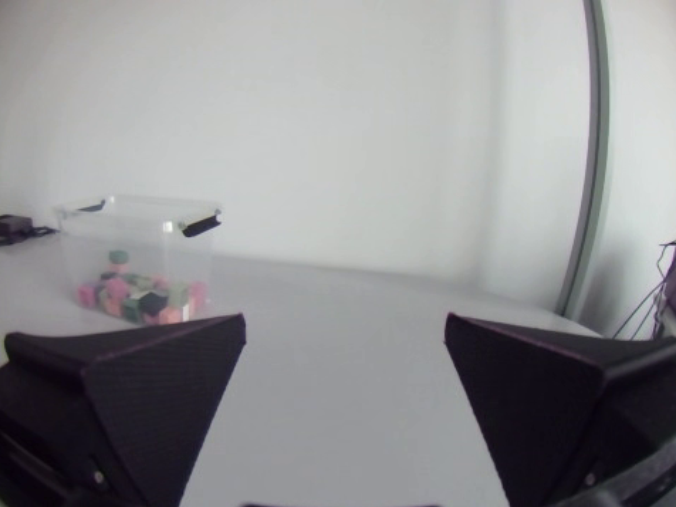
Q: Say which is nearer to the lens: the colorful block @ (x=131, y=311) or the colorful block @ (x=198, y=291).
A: the colorful block @ (x=131, y=311)
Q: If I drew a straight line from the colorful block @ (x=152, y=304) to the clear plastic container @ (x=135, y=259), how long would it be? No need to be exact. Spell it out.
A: seven centimetres
